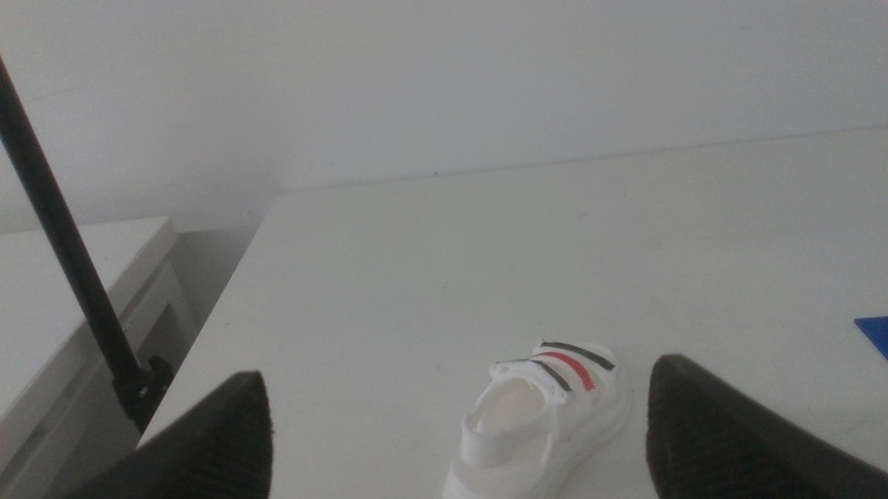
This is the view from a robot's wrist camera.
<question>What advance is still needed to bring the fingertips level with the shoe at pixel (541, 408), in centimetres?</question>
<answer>14.2 cm forward.</answer>
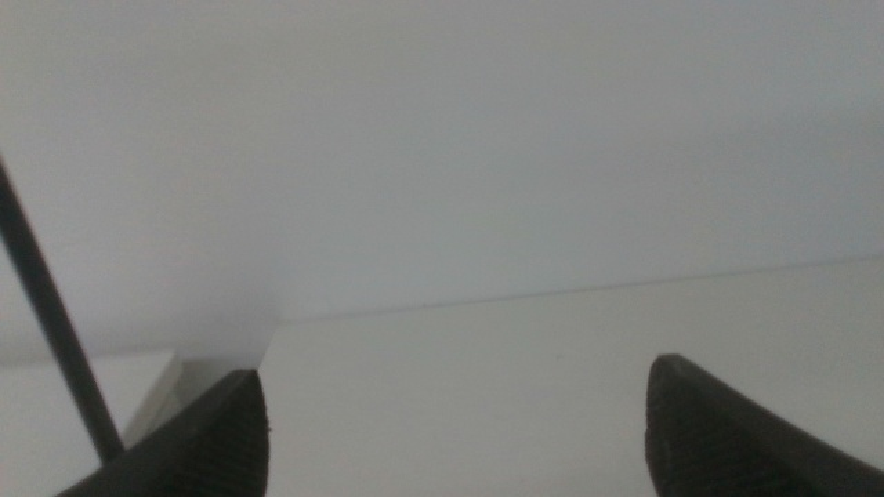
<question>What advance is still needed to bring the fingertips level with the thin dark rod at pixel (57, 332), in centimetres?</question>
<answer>27.5 cm forward.</answer>
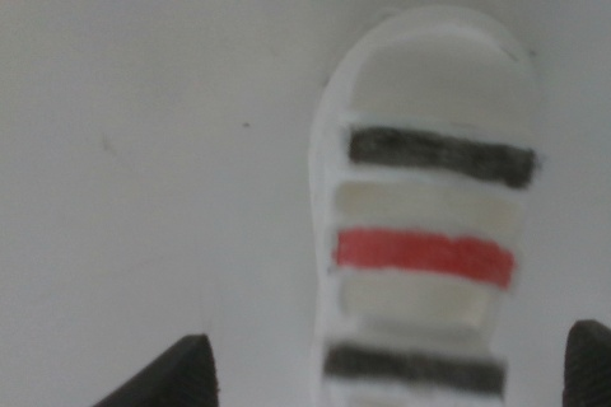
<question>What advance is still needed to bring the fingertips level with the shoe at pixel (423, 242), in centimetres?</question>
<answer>1.3 cm forward.</answer>
